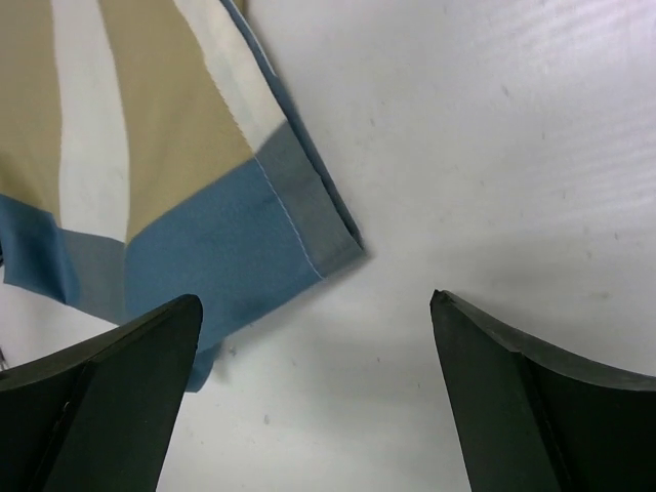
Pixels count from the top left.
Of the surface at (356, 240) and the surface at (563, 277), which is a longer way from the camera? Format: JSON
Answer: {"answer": "surface at (356, 240)"}
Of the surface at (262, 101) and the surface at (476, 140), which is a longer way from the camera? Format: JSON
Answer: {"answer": "surface at (262, 101)"}
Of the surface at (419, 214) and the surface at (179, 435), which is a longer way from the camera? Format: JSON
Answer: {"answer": "surface at (179, 435)"}
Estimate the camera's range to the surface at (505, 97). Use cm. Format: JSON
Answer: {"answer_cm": 13.4}
